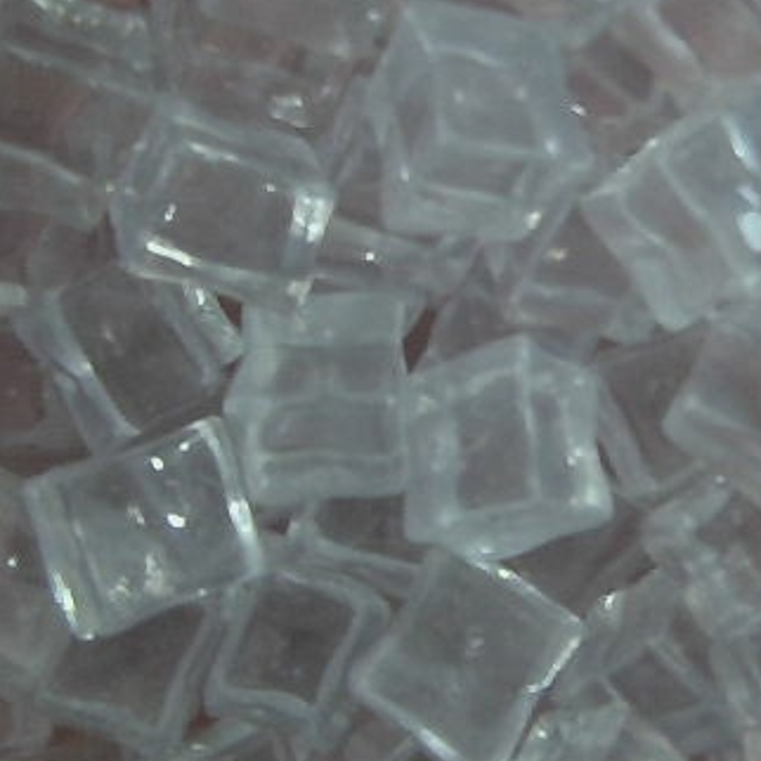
1. The ice near x=504, y=466: how wide, in meters?
0.026 metres
2. Looking at this photo, what's the depth of the ice near x=504, y=466?
[A] 0.151 metres
[B] 0.610 metres
[C] 0.304 metres
A
